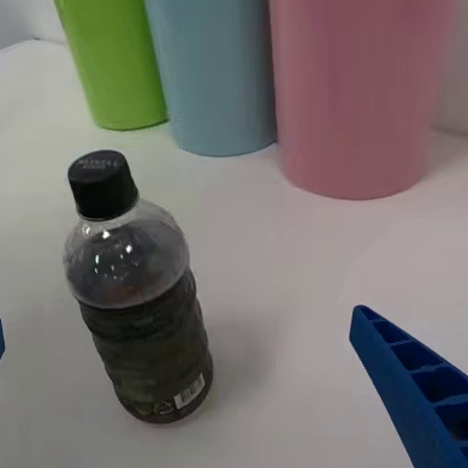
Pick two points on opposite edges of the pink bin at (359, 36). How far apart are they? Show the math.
True size ≈ 14.0 cm
Opposite edges: (274, 64), (442, 54)
Size in pixels = √((442 − 274)² + (64 − 54)²) = 168 px
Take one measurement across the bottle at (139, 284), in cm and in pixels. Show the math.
True size ≈ 6.1 cm
Opposite edges: (79, 304), (189, 268)
Size in pixels = √((189 − 79)² + (304 − 268)²) = 116 px
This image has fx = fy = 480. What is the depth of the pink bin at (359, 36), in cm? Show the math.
Depth = focal length × true size / size in pixels = 480 × 14.0 / 168 = 40.0 cm
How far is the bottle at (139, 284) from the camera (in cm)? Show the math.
Depth = focal length × true size / size in pixels = 480 × 6.1 / 116 = 25.2 cm
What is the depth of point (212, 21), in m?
0.468
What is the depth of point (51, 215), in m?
0.518
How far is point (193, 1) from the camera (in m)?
0.460
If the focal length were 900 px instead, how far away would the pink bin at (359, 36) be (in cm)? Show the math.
Depth = focal length × true size / size in pixels = 900 × 14.0 / 168 = 75.0 cm
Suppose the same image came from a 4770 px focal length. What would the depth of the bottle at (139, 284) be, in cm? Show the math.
Depth = focal length × true size / size in pixels = 4770 × 6.1 / 116 = 250.8 cm
